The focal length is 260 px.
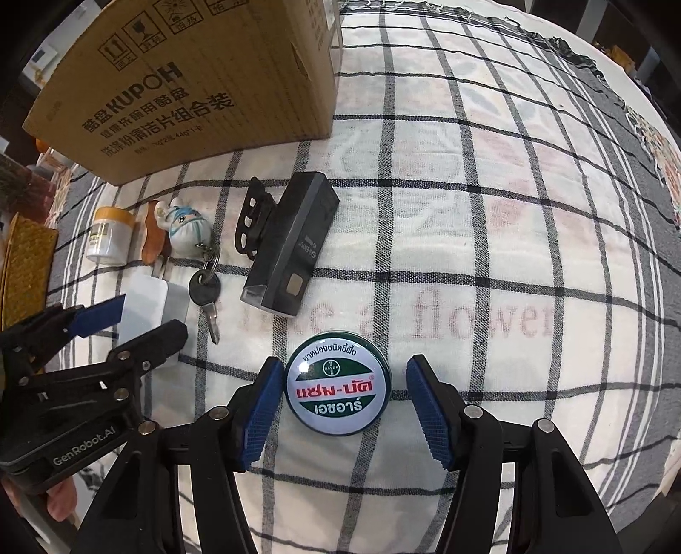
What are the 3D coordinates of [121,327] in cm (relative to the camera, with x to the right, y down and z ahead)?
(-14.6, 2.2, 12.4)

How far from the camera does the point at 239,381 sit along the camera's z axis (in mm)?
132

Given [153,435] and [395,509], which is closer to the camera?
[153,435]

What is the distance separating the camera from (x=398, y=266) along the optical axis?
0.131m

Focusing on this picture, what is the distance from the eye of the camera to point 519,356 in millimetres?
115

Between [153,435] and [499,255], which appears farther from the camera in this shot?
[499,255]

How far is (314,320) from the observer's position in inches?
5.21

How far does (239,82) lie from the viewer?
0.093 metres

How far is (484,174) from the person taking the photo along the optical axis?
0.436 feet

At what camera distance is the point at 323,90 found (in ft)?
0.386

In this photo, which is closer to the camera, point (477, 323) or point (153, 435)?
point (153, 435)

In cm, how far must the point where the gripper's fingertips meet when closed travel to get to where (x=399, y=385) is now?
2.8

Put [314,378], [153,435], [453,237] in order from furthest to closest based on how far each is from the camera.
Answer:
[453,237], [314,378], [153,435]

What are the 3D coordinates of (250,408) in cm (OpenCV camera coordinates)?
(-3.1, 3.9, 7.8)

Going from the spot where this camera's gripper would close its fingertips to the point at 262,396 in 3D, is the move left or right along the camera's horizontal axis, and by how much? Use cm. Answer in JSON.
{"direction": "left", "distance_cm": 3.1}

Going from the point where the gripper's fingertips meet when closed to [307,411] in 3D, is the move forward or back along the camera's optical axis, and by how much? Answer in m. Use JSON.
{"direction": "back", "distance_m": 0.023}

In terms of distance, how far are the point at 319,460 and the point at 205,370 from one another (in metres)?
0.083

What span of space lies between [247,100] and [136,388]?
151 millimetres

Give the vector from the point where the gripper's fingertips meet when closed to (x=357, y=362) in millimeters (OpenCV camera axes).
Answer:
(4, -8, -22)

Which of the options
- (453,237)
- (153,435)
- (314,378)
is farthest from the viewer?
(453,237)

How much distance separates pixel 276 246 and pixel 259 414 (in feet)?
0.229

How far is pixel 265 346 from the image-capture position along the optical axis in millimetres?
133

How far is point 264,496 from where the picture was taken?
0.119 m

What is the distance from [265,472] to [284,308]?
0.324ft

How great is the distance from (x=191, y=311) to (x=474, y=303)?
163mm

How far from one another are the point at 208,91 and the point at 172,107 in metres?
0.029

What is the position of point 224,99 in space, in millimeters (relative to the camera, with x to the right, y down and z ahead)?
(-65, -106, 103)
